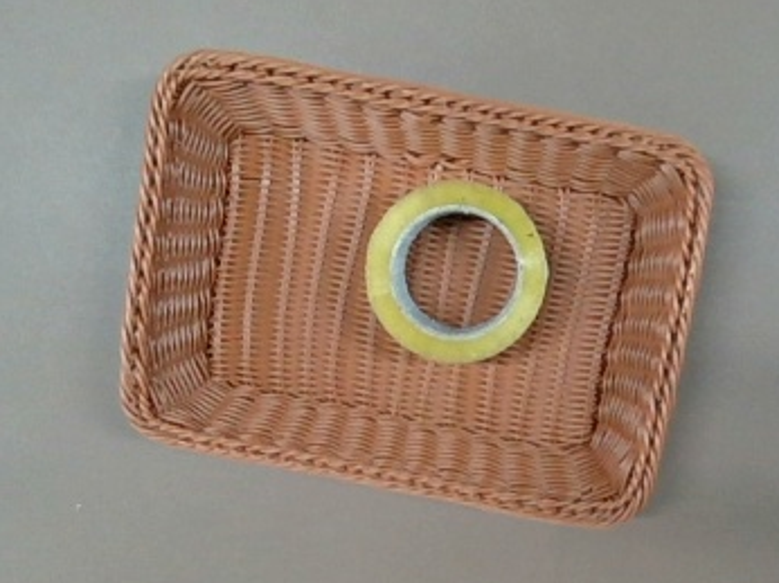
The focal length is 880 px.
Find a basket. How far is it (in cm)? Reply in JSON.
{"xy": [262, 359], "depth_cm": 60.6}
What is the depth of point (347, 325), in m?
0.60
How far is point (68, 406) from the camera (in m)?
0.62
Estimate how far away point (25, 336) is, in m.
0.61
